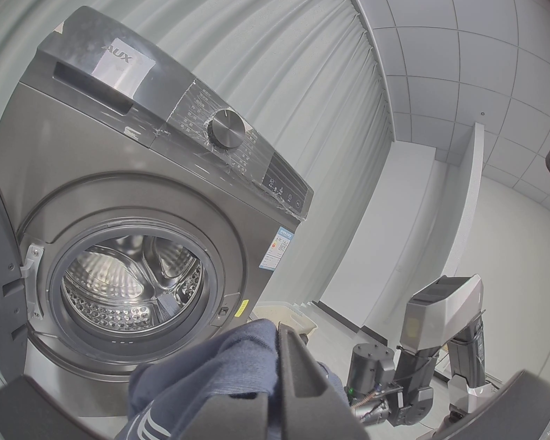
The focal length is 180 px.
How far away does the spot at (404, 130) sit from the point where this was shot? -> The spot at (404, 130) has a depth from the camera of 2.35 m.
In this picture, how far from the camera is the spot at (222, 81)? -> The spot at (222, 81) lies at roughly 0.66 m from the camera.
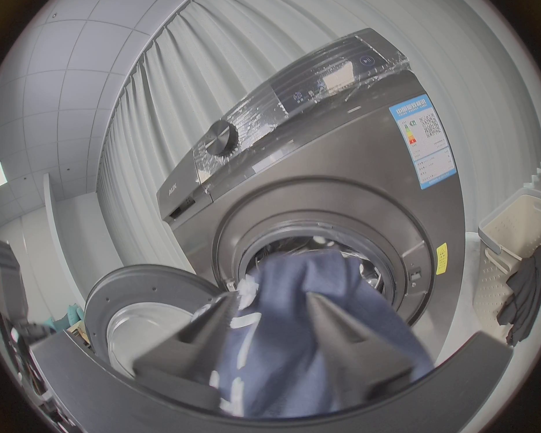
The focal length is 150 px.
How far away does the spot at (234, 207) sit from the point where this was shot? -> The spot at (234, 207) has a depth from the camera of 0.27 m.
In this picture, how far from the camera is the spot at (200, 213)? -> The spot at (200, 213) lies at roughly 0.30 m from the camera.
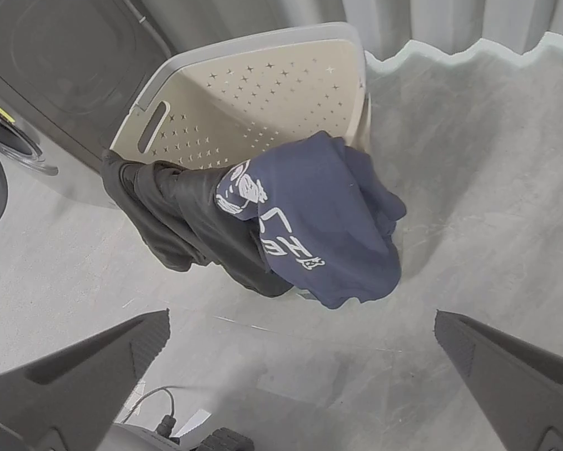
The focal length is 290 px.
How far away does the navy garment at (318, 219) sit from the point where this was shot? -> The navy garment at (318, 219) has a depth from the camera of 0.28 m.
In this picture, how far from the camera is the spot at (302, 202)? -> The spot at (302, 202) lies at roughly 0.27 m from the camera.
